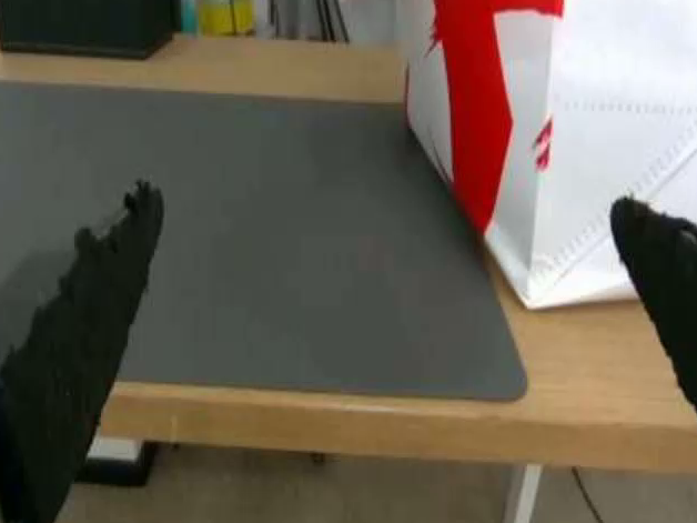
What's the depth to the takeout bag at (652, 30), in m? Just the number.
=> 0.272
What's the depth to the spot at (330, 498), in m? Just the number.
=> 1.292
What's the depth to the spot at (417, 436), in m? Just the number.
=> 0.276
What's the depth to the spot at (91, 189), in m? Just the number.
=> 0.431
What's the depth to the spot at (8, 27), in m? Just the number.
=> 0.685
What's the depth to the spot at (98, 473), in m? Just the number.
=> 1.275
